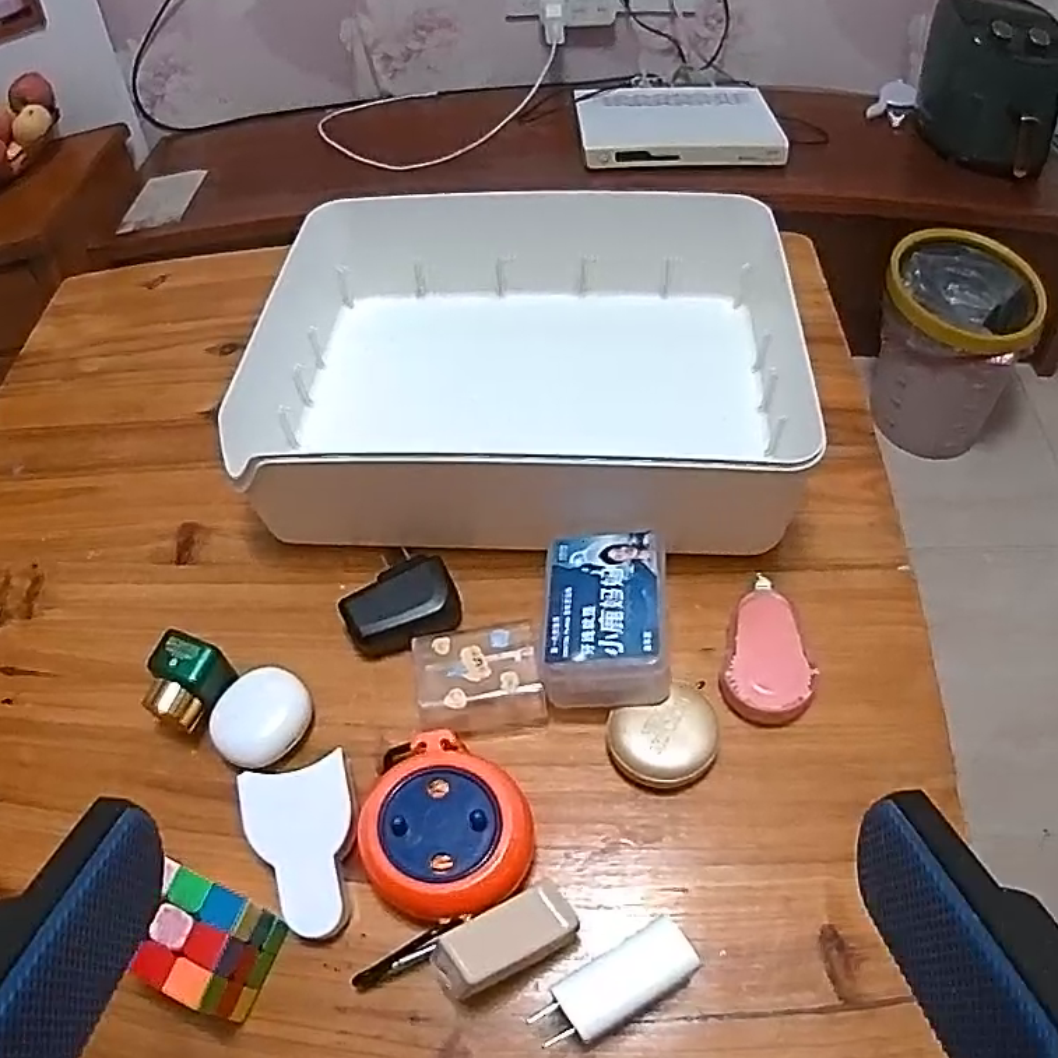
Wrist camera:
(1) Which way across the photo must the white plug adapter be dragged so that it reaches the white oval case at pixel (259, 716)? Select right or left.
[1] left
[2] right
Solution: 1
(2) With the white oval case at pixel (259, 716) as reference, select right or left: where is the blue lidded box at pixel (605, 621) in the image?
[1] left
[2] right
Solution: 2
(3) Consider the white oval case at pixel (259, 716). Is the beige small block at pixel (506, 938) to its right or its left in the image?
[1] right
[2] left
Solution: 1
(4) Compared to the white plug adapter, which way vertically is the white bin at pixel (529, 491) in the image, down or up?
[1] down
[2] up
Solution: 2
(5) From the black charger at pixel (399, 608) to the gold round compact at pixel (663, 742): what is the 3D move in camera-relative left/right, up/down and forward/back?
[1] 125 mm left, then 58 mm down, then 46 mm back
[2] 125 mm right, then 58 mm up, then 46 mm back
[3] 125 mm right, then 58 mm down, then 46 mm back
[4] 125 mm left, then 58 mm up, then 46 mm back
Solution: 3
